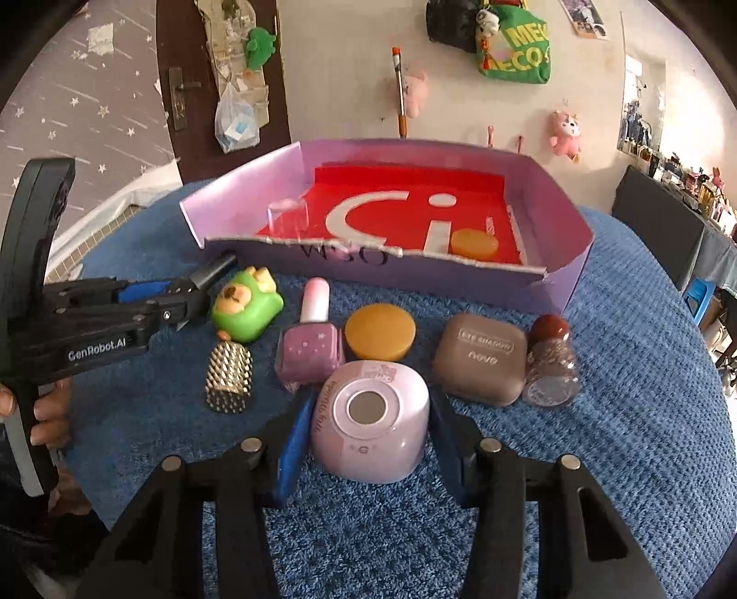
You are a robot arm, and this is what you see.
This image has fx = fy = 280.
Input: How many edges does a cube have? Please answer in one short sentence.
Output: A cube has twelve edges.
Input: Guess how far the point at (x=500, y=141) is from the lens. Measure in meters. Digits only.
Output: 1.020
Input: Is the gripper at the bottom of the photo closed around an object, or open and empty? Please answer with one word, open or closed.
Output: Closed
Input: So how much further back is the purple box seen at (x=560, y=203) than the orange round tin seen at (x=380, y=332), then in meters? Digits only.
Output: 0.026
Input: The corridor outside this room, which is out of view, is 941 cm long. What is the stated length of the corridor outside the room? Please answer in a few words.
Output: 941 cm
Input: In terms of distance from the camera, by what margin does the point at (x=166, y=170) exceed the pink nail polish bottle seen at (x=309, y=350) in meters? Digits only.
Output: 0.484
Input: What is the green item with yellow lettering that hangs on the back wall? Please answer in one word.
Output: Bag
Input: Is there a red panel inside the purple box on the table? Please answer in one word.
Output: Yes
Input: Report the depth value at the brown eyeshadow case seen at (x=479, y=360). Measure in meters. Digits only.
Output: 0.129
